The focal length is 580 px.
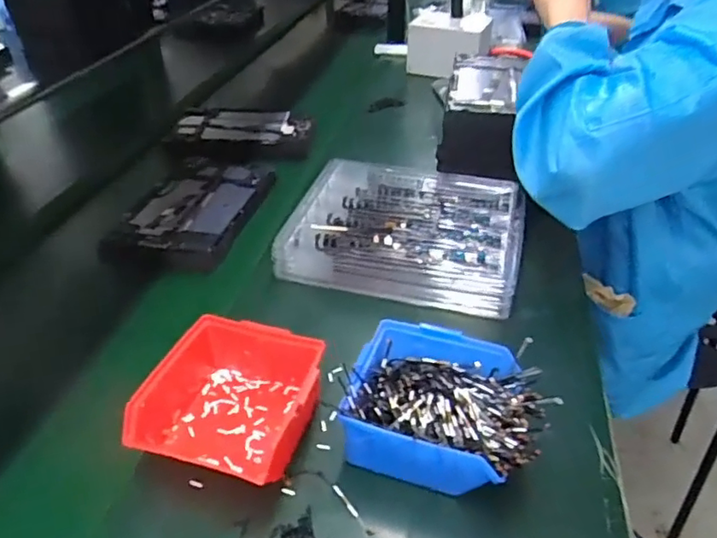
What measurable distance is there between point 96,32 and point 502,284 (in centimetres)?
123.8

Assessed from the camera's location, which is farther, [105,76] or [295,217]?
[105,76]

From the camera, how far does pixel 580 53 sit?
0.63m

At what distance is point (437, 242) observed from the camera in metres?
0.66

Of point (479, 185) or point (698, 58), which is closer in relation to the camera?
point (698, 58)

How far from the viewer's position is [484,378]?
0.49 m

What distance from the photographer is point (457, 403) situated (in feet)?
1.51

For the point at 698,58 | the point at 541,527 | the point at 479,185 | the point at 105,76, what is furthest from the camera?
the point at 105,76

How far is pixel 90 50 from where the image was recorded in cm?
138.1

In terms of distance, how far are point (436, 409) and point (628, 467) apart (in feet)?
3.30

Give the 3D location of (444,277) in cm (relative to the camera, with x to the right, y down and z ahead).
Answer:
(9.6, 0.9, 63.8)

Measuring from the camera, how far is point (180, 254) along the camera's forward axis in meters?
0.72

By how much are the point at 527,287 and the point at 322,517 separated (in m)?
0.37

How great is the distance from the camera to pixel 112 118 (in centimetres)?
126.1

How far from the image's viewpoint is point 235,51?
179.6 centimetres

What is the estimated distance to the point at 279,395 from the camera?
0.54 m

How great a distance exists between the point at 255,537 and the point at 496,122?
591 mm

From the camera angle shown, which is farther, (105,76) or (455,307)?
(105,76)

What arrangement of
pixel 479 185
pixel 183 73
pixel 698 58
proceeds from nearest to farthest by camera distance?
1. pixel 698 58
2. pixel 479 185
3. pixel 183 73

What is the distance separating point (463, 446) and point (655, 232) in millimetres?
471

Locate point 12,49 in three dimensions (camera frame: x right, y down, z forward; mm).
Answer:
(-863, -548, 1467)

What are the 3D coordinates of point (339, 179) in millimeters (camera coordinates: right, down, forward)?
(-25, -121, 790)

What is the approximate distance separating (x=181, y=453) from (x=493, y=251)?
381 millimetres
